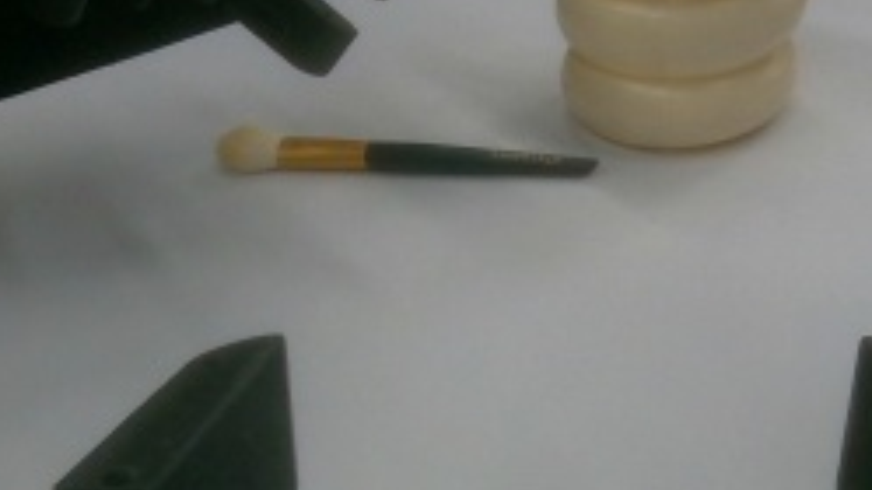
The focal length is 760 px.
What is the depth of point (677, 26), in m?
0.282
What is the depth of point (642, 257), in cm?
27.7
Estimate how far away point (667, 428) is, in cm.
22.1
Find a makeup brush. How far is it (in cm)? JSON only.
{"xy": [404, 155], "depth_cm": 33.6}
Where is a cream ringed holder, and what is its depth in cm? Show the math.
Position in the image: (677, 19)
Opposite edges: (562, 28), (796, 28)
Size in pixels = 796 - 562 = 234 px
Physical size ≈ 9.1 cm
Distance from the camera = focal length * physical size / size in pixels = 760 * 9.1 / 234 = 29.6 cm
